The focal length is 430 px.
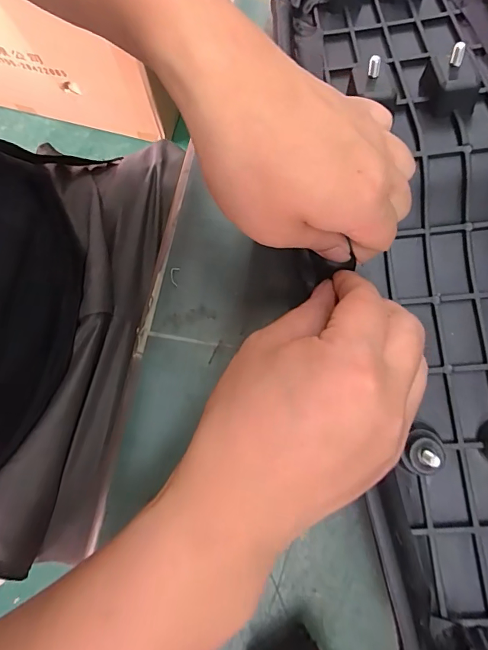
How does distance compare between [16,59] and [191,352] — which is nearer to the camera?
[191,352]

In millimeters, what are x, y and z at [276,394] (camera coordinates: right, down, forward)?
(14, 24, 175)

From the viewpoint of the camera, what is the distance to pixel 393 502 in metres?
0.253

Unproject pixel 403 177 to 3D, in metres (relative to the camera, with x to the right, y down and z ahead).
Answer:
(0.086, -0.082, 0.215)

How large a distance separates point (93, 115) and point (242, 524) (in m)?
1.119

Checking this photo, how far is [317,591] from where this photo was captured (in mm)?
294

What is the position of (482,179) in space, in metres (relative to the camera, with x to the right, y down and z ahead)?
(0.146, -0.091, 0.241)

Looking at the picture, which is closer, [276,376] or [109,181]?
[276,376]

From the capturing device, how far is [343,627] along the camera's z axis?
28.9 centimetres

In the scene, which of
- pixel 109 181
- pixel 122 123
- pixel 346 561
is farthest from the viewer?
pixel 122 123

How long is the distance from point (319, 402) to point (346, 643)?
19.8 cm

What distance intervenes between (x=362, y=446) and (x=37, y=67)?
1093 millimetres

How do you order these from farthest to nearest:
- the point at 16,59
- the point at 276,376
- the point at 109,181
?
the point at 16,59
the point at 109,181
the point at 276,376

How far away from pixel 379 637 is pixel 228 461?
0.629 ft

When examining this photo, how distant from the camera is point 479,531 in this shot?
0.249 meters

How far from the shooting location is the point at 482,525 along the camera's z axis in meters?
0.251

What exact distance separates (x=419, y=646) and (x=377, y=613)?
0.056 metres

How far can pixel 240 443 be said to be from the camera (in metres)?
0.178

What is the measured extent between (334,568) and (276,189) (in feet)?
0.798

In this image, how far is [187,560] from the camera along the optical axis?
179mm

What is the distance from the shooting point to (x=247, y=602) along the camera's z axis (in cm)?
19.0

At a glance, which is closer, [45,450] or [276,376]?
[276,376]

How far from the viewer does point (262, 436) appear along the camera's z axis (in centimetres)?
17.6
